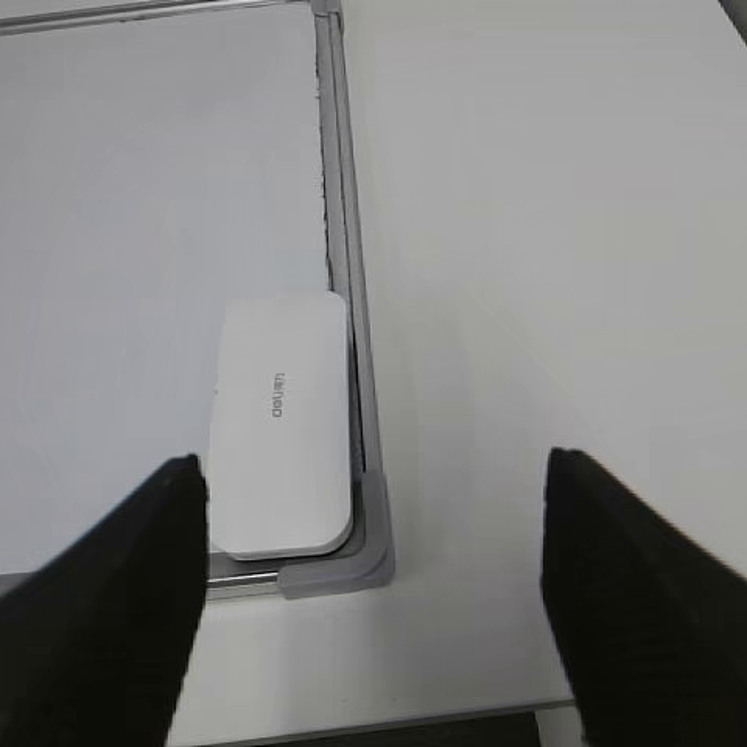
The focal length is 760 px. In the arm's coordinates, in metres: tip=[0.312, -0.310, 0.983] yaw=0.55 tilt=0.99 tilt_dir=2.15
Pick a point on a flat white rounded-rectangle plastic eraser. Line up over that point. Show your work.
Flat white rounded-rectangle plastic eraser: at (285, 424)
Spot straight below the gripper: (395, 698)
Error right in the image ≈ -0.042 m
Error up in the image ≈ 0.103 m
Image right, in the arm's axes = (cos(yaw), sin(yaw)) = (cos(0.55), sin(0.55)) = (0.853, 0.523)
Image up, in the arm's axes = (-sin(yaw), cos(yaw)) = (-0.523, 0.853)
Move = error right × image right + error up × image up = -0.042 × (0.853, 0.523) + 0.103 × (-0.523, 0.853) = (-0.090, 0.066) m
Goal = tip + move = (0.312, -0.310) + (-0.090, 0.066) = (0.222, -0.244) m
Length of the move = √((-0.090)² + 0.066²) = 0.112 m
Lined up to begin with (within 0.02 m)? 0.112 ≥ 0.02, so no
